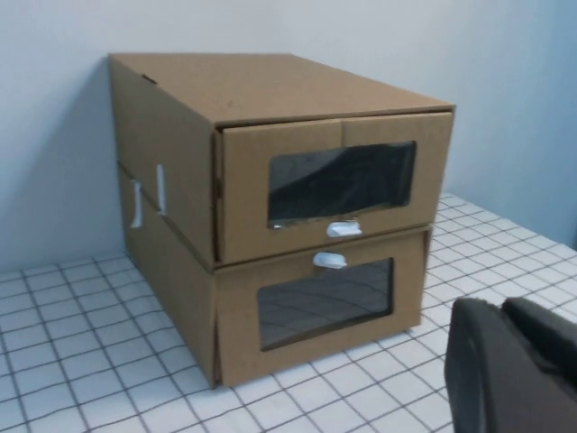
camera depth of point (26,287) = 67.7 centimetres
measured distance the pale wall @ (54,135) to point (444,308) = 53.2 centimetres
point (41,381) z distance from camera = 53.6 centimetres
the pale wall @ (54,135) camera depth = 67.0 centimetres
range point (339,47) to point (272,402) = 52.7 centimetres
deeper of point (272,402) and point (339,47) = point (339,47)
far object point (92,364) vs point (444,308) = point (444,308)
